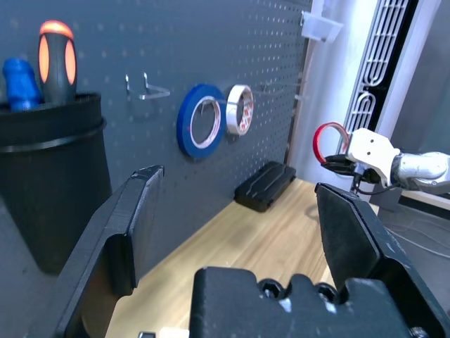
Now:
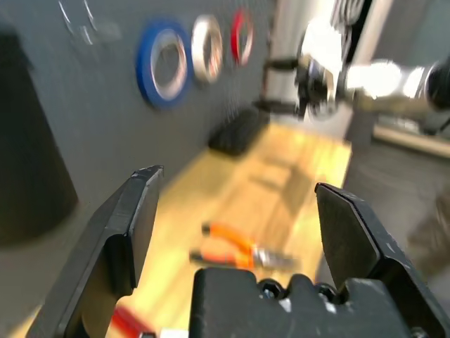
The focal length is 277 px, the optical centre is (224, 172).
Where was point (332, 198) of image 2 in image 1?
on the gripper
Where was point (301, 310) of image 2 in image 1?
on the gripper
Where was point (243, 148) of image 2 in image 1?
[270, 201]
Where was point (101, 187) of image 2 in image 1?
hidden
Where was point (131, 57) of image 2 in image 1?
[174, 112]
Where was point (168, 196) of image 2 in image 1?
[193, 243]
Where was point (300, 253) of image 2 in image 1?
hidden
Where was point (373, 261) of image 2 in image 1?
on the gripper
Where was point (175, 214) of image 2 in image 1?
[199, 262]
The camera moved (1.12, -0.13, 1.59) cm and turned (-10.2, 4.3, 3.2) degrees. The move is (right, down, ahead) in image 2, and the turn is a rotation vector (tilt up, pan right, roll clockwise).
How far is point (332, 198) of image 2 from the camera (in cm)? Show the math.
Match in image 1: it moves with the camera, so can't triangulate
Estimated depth ≈ 11.1 cm
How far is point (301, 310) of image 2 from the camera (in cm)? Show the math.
Match in image 1: it moves with the camera, so can't triangulate
Estimated depth ≈ 5.7 cm
